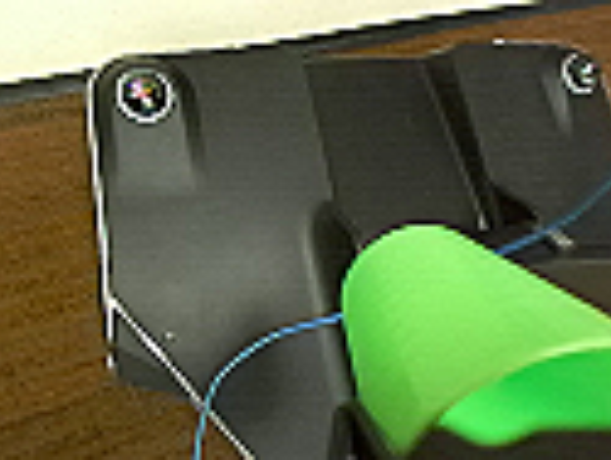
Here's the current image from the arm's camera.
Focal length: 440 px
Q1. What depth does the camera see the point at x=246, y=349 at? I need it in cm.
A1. 38.0 cm.

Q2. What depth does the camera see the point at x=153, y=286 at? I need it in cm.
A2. 39.1 cm.

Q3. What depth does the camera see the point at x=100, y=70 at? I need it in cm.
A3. 41.6 cm.

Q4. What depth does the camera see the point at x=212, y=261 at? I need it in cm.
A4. 40.7 cm.

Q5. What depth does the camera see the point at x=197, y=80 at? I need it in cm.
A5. 44.5 cm.

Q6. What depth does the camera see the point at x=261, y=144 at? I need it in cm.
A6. 44.6 cm.

